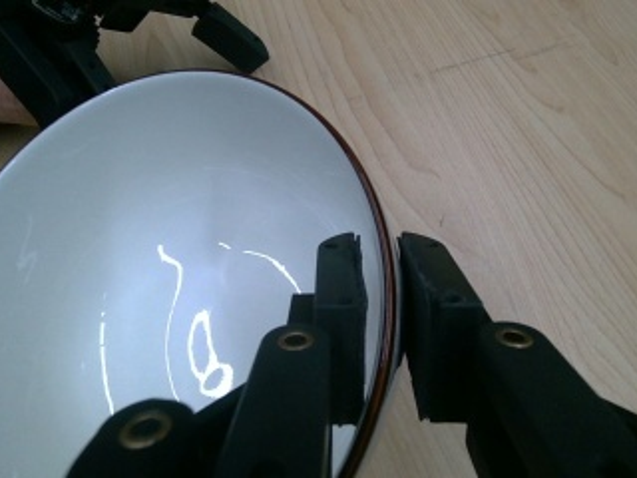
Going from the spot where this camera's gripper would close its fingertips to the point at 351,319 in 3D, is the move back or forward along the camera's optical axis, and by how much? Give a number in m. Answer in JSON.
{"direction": "back", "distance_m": 0.039}

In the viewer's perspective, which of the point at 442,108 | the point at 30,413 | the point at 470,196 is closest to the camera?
the point at 30,413

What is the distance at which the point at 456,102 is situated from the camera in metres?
0.262

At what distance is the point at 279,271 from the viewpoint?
17.3cm

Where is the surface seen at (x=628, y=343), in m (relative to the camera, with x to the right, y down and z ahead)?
(0.154, 0.052, 0.206)

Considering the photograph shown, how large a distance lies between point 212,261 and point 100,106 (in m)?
0.070

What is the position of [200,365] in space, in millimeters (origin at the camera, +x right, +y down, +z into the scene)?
(-48, 52, 179)

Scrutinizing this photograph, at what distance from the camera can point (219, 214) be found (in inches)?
6.82

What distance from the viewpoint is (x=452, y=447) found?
0.621 ft

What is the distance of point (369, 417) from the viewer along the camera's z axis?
75 mm

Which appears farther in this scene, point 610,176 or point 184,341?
point 610,176

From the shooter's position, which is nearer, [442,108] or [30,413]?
[30,413]

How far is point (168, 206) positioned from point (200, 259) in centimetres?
2.5

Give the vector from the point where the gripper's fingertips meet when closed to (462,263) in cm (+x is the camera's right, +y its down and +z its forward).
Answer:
(6.0, 0.7, 11.0)

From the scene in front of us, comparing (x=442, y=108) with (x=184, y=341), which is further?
(x=442, y=108)

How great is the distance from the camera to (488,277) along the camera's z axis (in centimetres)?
21.9

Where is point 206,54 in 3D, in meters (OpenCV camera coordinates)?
(-0.072, -0.118, 0.280)

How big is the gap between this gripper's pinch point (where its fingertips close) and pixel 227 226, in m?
0.082

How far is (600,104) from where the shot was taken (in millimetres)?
263

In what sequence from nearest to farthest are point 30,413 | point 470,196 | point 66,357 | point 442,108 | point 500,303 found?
1. point 30,413
2. point 66,357
3. point 500,303
4. point 470,196
5. point 442,108

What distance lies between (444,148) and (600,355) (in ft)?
0.444

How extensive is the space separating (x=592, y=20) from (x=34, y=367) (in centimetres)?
37.6

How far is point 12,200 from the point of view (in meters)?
0.147

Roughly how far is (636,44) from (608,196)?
12.8 cm

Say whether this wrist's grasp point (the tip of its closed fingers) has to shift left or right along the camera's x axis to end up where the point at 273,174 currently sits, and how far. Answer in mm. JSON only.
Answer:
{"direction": "left", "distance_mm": 30}

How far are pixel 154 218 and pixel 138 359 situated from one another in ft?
0.189

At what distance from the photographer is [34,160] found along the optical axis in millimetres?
145
